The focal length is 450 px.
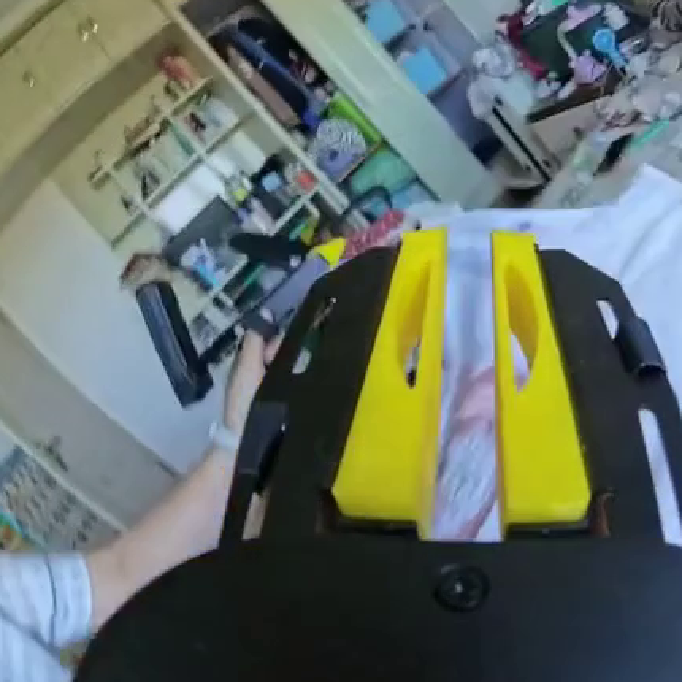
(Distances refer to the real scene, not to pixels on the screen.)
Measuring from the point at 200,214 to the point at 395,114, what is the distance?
1260 millimetres

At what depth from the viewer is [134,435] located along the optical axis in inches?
108.25

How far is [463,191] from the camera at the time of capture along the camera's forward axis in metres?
2.466

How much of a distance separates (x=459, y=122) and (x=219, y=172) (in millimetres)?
1520

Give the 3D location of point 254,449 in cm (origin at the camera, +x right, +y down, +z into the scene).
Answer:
(-1.5, 1.9, 7.8)

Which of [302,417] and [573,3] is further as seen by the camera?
[573,3]

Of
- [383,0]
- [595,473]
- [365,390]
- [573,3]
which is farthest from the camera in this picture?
[383,0]

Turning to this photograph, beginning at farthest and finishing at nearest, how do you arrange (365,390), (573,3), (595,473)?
(573,3) → (365,390) → (595,473)

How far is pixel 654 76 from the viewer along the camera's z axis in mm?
850

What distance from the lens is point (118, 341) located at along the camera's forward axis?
8.574 feet

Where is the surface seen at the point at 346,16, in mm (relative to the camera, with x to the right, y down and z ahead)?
(-65, -1795, 2105)

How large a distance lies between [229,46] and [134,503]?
2.434 m

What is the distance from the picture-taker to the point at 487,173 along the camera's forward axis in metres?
2.468

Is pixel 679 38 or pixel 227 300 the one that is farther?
pixel 227 300

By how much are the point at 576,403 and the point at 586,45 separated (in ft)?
6.038

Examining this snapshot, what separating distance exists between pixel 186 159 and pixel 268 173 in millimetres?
504

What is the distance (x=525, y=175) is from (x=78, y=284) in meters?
2.650

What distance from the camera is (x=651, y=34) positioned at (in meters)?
1.001

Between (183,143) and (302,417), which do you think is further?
(183,143)

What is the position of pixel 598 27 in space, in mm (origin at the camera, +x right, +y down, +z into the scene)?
(919, -1156, 1184)

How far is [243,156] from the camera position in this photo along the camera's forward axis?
101.41 inches

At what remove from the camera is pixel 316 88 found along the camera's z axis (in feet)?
7.574

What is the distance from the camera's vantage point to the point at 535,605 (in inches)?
1.83
